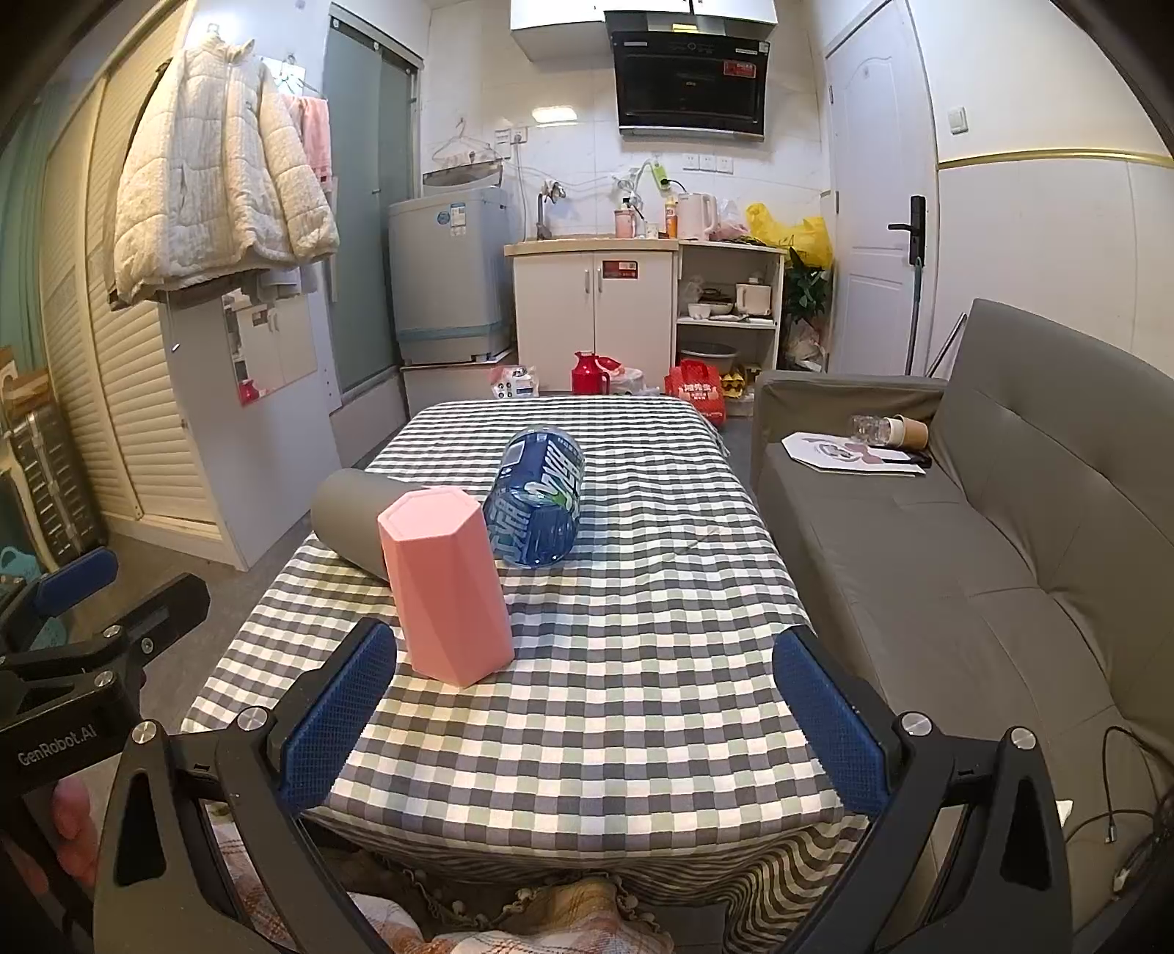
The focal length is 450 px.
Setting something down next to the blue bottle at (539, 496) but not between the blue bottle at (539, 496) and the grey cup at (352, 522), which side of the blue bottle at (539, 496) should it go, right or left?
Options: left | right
right
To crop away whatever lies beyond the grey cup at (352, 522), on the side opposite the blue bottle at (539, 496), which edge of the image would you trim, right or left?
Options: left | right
left
